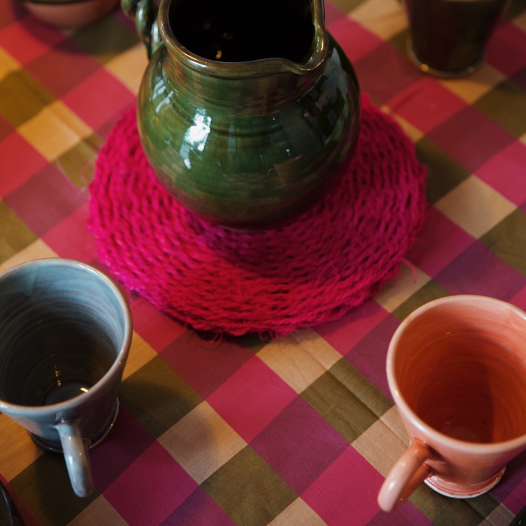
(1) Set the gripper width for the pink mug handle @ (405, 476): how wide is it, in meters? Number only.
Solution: 0.020
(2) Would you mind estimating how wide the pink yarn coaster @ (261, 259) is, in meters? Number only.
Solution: 0.284
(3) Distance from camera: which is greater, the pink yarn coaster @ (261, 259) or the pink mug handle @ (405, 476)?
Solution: pink yarn coaster
